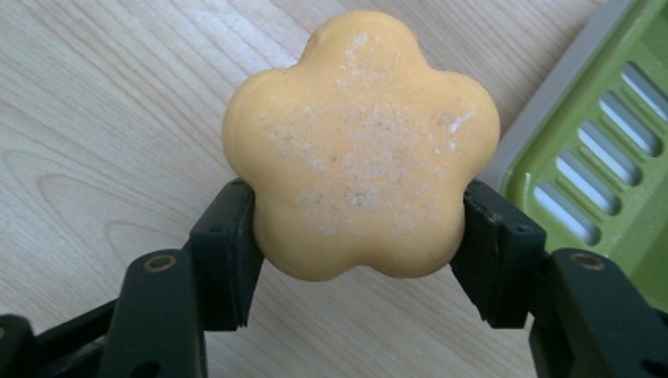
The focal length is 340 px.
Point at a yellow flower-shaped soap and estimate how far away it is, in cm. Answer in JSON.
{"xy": [359, 145], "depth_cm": 7.0}
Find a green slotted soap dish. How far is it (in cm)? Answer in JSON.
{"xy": [605, 158], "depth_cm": 15.9}
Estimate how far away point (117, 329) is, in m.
0.051
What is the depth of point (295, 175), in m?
0.071
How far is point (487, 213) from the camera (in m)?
0.076
